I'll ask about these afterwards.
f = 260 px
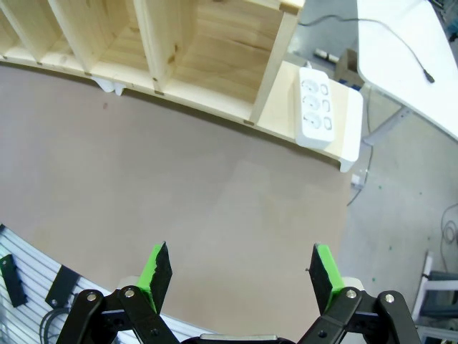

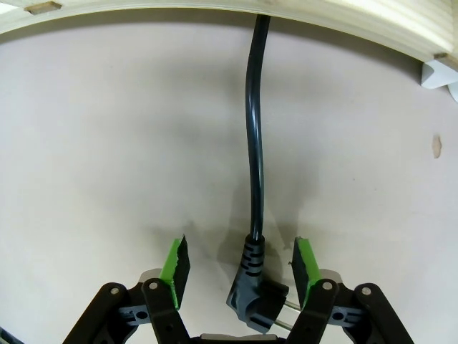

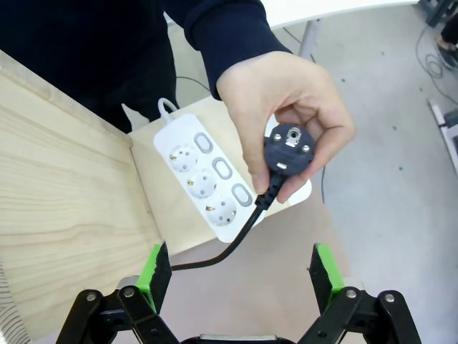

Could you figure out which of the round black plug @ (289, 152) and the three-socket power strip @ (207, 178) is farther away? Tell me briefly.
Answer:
The three-socket power strip sits farther back.
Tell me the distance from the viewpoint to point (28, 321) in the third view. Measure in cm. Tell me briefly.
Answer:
Depth: 9.2 centimetres.
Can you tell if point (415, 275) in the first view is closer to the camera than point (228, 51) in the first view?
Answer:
no
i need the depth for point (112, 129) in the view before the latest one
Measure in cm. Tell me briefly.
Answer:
Its depth is about 15.2 centimetres.
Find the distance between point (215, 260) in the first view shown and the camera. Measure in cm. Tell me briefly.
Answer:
Its depth is about 47.4 centimetres.
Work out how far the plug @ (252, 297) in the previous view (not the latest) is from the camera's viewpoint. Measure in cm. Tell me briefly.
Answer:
Its depth is about 14.4 centimetres.
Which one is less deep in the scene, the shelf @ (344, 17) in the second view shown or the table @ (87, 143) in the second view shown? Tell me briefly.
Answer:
That's the shelf.
